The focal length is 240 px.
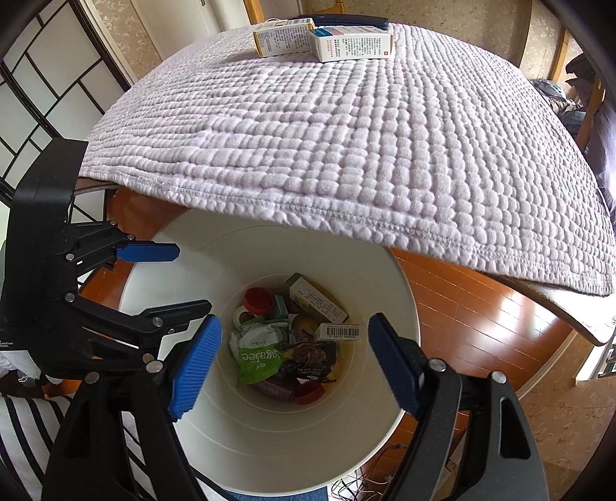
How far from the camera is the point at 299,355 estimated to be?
0.971 ft

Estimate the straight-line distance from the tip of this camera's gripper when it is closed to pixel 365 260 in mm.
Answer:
99

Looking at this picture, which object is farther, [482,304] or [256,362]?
[482,304]

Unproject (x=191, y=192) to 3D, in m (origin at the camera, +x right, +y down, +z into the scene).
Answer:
(-0.058, -0.037, 0.119)

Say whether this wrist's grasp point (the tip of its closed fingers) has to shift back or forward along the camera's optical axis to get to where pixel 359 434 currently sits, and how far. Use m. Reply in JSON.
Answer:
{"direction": "forward", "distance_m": 0.020}

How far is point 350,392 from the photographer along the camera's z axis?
0.784 ft

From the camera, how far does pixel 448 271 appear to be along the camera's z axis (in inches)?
35.18

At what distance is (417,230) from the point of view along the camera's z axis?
90 mm

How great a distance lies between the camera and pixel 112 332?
0.326ft

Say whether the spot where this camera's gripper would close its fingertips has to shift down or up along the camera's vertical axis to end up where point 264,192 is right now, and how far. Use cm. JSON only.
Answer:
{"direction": "up", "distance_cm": 6.8}

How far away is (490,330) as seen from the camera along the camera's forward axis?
0.765 meters

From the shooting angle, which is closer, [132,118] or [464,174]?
[464,174]

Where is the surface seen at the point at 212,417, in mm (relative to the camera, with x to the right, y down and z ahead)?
(-100, 189, 223)

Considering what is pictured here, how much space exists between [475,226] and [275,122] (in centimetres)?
12.5

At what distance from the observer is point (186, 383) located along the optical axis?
0.230 ft

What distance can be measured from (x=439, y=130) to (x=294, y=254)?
0.231m

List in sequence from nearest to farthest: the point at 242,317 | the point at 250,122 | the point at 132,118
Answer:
the point at 250,122 → the point at 132,118 → the point at 242,317

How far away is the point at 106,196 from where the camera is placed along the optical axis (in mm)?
1334

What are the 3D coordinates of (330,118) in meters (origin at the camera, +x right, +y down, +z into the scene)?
(0.021, -0.084, 0.123)

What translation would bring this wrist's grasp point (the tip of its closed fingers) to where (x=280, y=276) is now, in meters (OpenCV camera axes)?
(-0.025, -0.012, 0.225)

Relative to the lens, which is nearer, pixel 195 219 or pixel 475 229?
pixel 475 229

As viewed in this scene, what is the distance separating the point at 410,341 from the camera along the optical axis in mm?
86

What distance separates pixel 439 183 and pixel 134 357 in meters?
0.180

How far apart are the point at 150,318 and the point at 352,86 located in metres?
0.211

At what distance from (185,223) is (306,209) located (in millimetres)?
173

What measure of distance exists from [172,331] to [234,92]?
0.191 metres

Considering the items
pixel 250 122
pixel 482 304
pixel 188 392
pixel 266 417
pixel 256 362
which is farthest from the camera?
pixel 482 304
